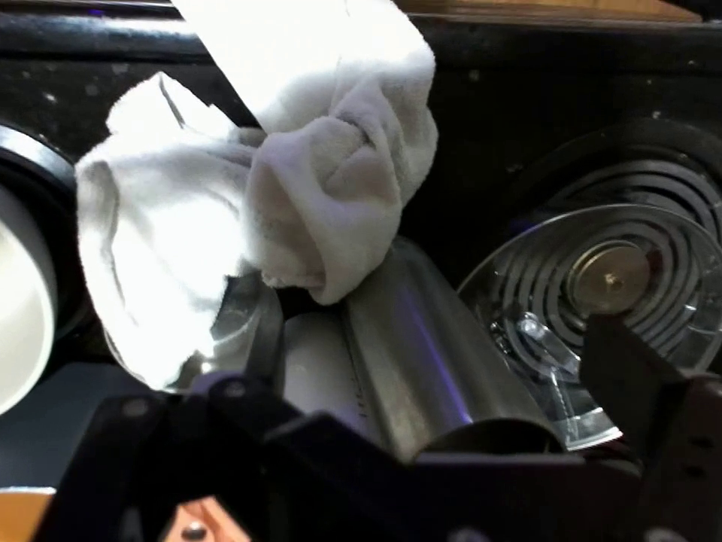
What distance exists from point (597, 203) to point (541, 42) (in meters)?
0.121

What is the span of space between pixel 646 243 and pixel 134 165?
1.182 ft

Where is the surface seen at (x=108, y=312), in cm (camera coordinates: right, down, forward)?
(-14.2, 2.3, 30.3)

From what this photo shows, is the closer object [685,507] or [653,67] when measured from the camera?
[685,507]

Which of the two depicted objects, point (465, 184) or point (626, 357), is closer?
point (626, 357)

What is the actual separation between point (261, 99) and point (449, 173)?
14.1cm

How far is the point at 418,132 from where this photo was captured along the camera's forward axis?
341mm

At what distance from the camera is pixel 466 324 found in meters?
0.288

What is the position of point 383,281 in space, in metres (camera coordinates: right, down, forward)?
(0.013, 0.006, 0.333)

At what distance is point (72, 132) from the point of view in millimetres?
313

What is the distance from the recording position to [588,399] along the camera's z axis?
1.569 ft

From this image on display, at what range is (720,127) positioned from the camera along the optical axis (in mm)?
404

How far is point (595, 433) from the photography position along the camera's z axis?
477 millimetres

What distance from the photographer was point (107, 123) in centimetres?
30.9

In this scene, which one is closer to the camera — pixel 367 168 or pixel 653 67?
pixel 367 168

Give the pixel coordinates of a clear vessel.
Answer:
[238, 308]

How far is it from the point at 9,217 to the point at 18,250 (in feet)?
0.063

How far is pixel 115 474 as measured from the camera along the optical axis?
3.44 inches
